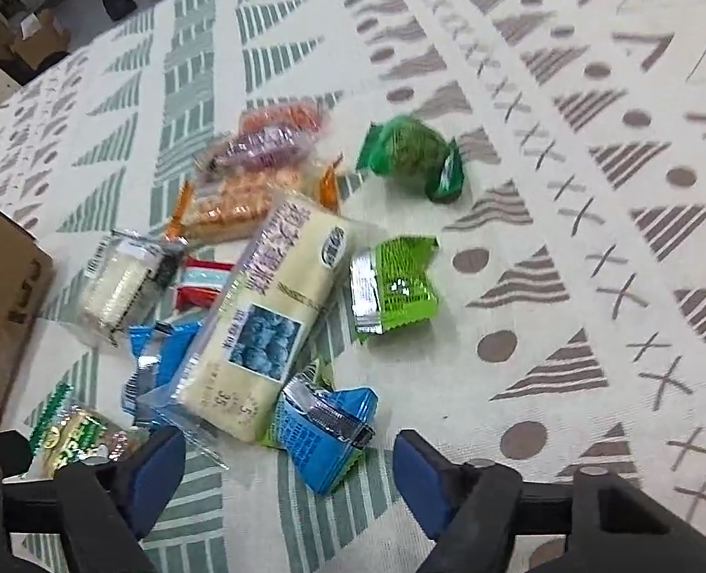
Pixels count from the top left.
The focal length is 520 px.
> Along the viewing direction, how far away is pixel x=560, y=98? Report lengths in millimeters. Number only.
275
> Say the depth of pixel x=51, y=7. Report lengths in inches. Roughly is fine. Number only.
89
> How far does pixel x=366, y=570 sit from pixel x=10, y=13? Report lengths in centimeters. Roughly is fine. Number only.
349
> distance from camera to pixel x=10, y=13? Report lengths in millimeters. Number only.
2365
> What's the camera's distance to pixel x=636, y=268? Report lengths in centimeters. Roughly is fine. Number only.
21
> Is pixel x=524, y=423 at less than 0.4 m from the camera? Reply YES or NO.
YES
